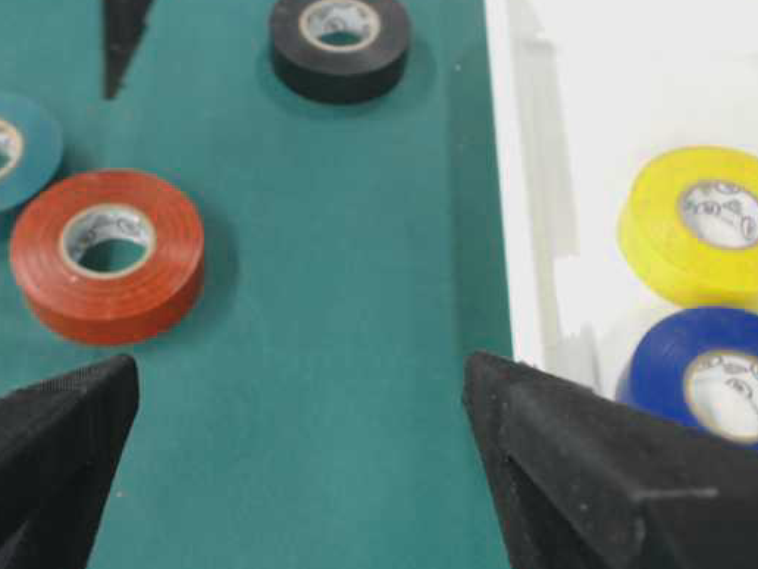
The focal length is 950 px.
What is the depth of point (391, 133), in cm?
42.4
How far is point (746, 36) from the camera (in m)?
0.453
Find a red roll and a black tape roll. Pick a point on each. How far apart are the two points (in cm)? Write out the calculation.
Red roll: at (124, 306), depth ≈ 34.8 cm
Black tape roll: at (323, 12), depth ≈ 44.2 cm
Difference across the image ≈ 15.8 cm
Depth difference = 44.2 − 34.8 = 9.4 cm
Total distance = √(difference across the image² + depth difference²) = √(15.8² + 9.4²) = 18.4 cm
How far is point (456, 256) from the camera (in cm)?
38.9
